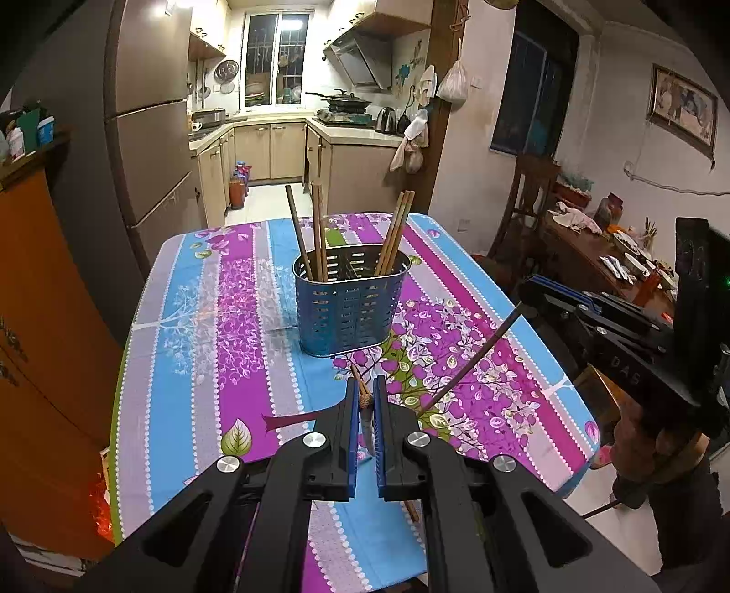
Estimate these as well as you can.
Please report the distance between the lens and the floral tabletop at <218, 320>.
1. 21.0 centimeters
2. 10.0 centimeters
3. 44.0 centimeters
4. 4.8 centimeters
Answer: 3.
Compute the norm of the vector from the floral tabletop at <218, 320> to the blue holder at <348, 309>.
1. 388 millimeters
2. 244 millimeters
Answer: 2.
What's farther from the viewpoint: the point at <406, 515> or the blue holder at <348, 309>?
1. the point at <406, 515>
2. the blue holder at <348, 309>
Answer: 2.
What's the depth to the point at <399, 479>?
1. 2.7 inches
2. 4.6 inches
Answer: 1.
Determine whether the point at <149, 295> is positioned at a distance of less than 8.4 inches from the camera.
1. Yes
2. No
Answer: 2.
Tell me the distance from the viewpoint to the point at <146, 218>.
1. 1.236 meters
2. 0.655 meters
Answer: 2.
